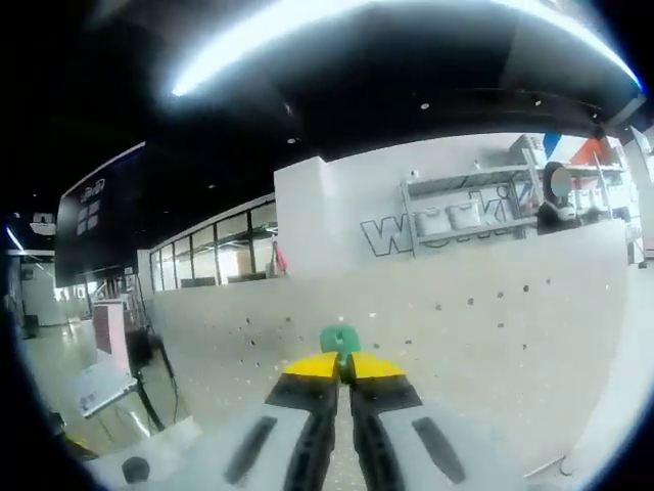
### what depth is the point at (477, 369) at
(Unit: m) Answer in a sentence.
From the viewpoint of this photo, the point at (477, 369) is 0.131 metres away.

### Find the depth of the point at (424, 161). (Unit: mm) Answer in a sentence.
Measured from the camera, the point at (424, 161) is 2491 millimetres away.

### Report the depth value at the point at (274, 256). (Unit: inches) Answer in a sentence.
In this image, the depth of the point at (274, 256) is roughly 106.7 inches.

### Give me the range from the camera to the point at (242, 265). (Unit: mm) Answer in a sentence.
The estimated depth of the point at (242, 265) from the camera is 4056 millimetres.

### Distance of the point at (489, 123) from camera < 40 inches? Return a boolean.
False

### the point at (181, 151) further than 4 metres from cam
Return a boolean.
False

